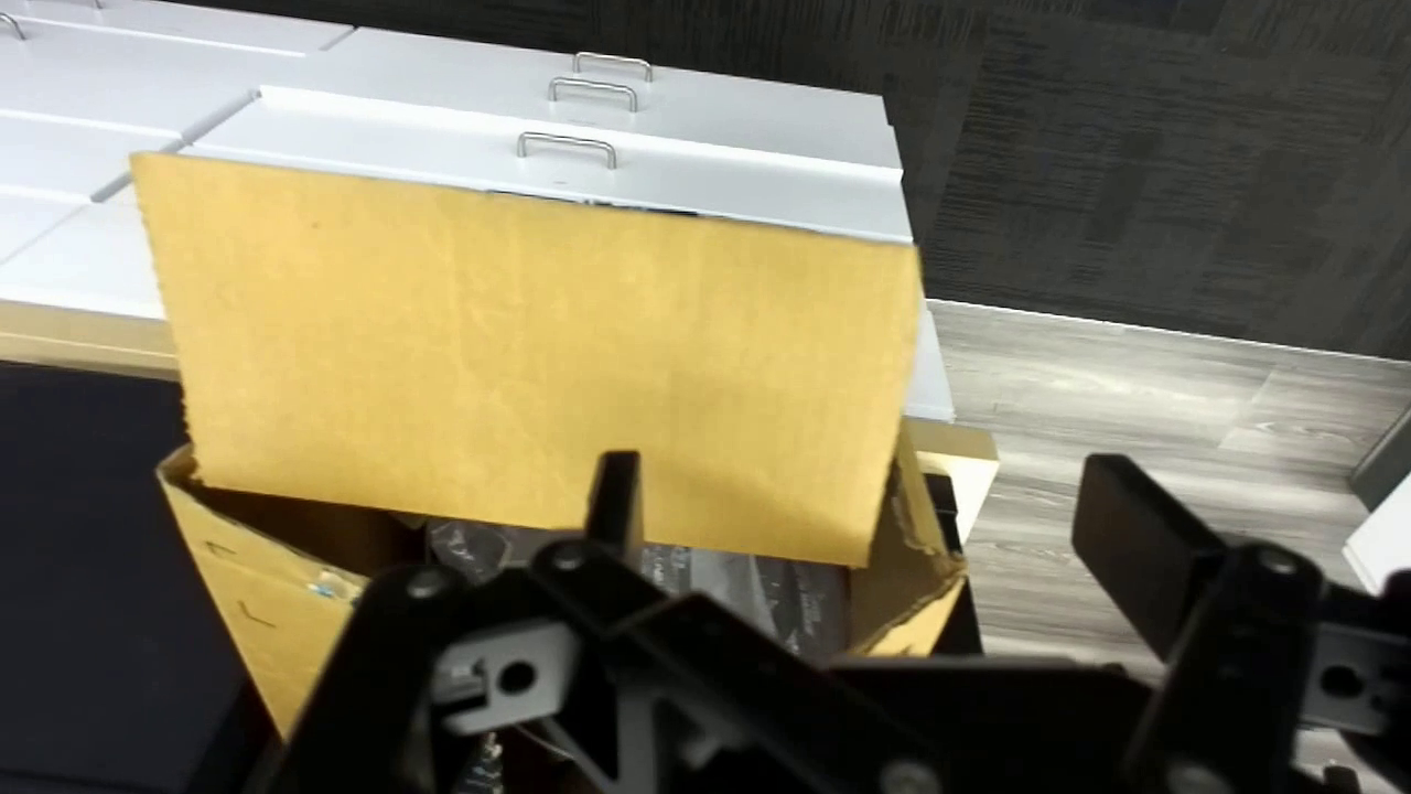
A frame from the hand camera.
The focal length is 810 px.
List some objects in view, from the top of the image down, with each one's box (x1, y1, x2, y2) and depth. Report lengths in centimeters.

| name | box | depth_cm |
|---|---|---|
| white drawer cabinet | [0, 21, 299, 137] | 93.9 |
| white drawer cabinet | [261, 29, 901, 181] | 103.5 |
| white drawer cabinet | [193, 99, 911, 243] | 89.4 |
| white drawer cabinet | [0, 117, 180, 202] | 78.1 |
| brown cardboard box | [132, 153, 919, 566] | 24.1 |
| white drawer cabinet | [0, 193, 82, 267] | 69.8 |
| white drawer cabinet | [0, 203, 164, 319] | 66.7 |

